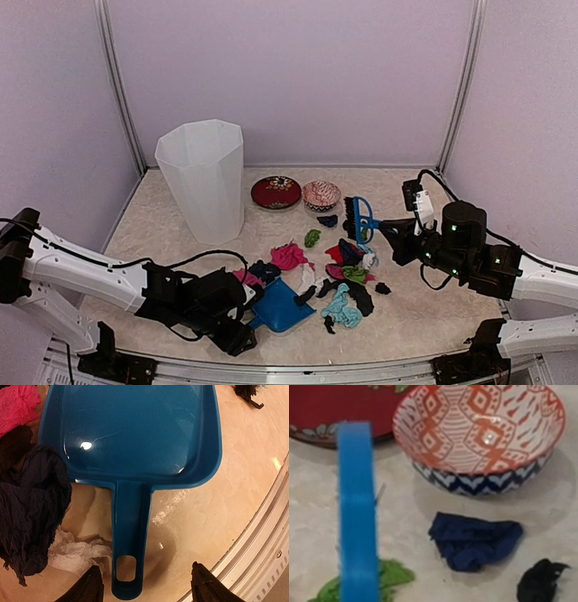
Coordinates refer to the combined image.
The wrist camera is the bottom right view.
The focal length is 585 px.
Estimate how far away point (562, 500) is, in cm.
39.9
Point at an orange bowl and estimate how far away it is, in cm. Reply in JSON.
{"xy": [478, 429], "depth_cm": 44.5}
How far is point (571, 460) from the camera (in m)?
0.42
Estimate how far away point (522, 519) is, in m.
0.39
